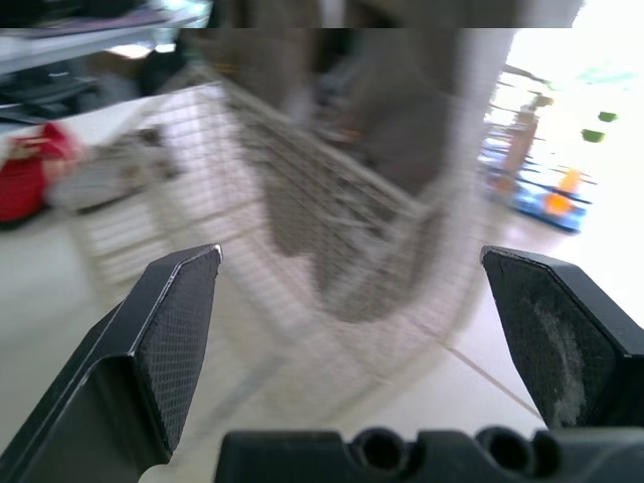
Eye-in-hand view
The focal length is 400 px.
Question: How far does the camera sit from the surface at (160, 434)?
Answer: 6.7 cm

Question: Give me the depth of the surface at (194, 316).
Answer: 8.3 cm

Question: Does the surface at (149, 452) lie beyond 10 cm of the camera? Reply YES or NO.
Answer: NO

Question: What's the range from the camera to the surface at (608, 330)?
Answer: 6.1 cm

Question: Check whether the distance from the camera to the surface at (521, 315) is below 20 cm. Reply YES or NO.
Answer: YES

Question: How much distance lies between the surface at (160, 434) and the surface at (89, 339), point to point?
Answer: 2.1 cm

